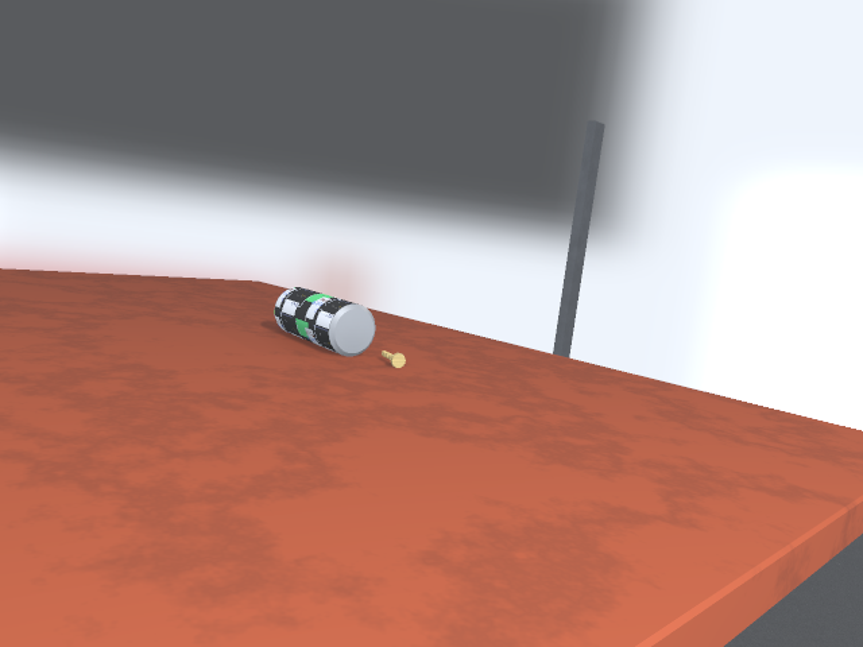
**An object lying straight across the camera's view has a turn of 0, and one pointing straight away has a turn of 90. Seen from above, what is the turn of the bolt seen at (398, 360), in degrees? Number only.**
62

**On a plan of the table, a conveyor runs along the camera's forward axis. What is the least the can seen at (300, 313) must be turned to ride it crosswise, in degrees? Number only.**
53

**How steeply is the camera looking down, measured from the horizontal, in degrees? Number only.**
7

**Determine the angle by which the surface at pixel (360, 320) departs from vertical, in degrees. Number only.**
0

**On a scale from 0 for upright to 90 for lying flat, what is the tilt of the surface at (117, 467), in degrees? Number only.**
90

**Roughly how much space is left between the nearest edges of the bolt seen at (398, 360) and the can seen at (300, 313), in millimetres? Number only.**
17

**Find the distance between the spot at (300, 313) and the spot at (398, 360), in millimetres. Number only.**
130

